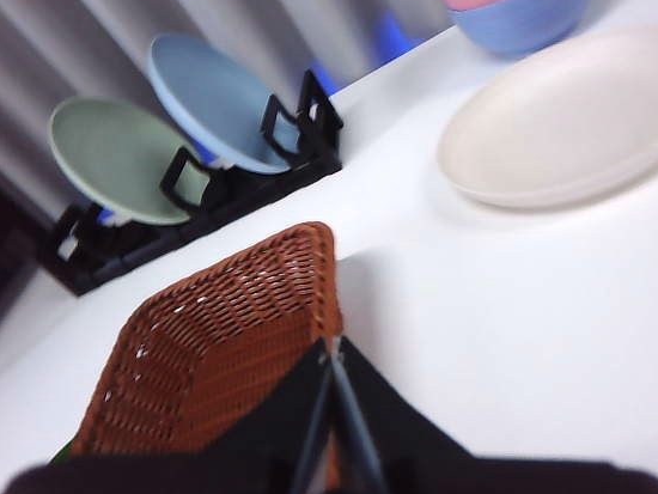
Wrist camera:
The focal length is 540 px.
Given point (x=354, y=473) and point (x=562, y=8), return the one farther from the camera.

Point (x=562, y=8), it's more distant.

Need the closer of point (x=221, y=11) and point (x=183, y=414) to the camera.

Point (x=183, y=414), I think.

Estimate how far from the lens point (x=543, y=99) is.

46.5 centimetres or so.

Measure the straight-line distance from point (x=543, y=99) to point (x=354, y=473).

Best guess: 44.3 centimetres.

How far from the camera would you say point (x=470, y=432) is?

About 28.7 centimetres from the camera.

Tell me how far into the scene point (x=547, y=218) sits, measured from the camera.

Somewhere near 37.0 centimetres.

